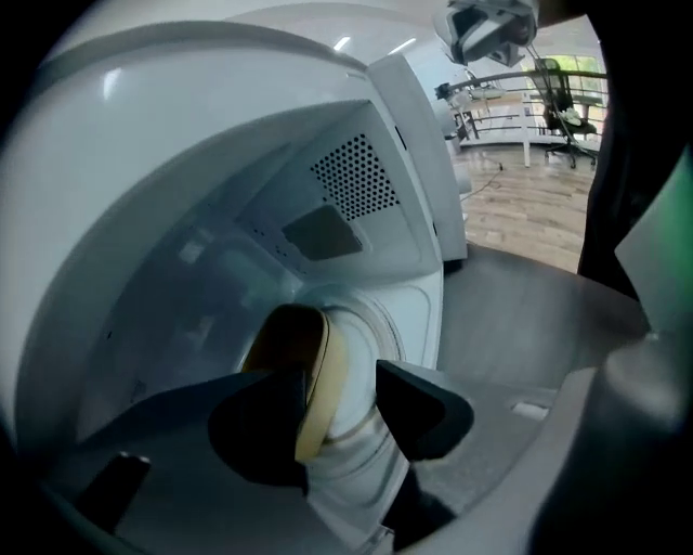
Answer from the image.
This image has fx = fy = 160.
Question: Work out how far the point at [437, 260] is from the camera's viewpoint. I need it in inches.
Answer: 6.7 inches

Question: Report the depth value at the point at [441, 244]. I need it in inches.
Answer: 7.4 inches

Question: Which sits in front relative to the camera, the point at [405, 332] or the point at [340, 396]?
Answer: the point at [340, 396]

